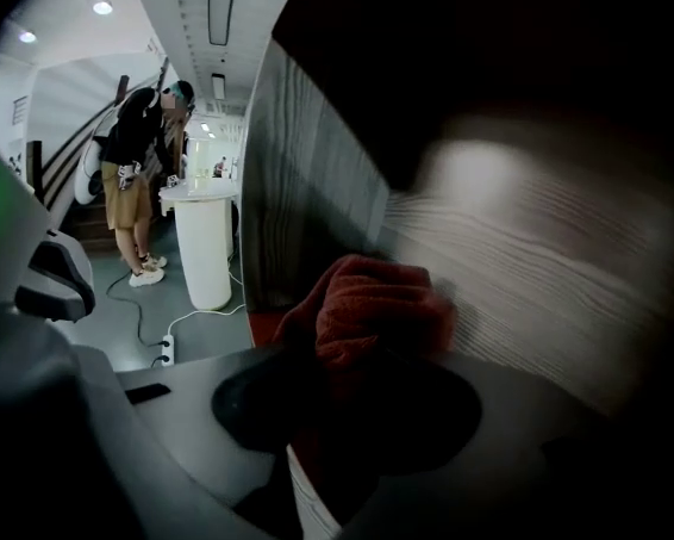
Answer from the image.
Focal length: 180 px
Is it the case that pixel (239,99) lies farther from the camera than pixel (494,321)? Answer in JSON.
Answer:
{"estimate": true}
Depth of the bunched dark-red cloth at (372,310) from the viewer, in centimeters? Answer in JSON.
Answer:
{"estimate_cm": 9.7}
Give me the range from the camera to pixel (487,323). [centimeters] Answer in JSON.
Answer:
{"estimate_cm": 10.1}
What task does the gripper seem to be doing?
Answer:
Handling a piece of fabric.
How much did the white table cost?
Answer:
Can't tell from the photo.
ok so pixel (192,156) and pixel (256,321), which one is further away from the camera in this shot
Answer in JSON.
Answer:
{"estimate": "pixel (192,156)"}
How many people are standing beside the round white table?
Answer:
There is one person standing beside it.
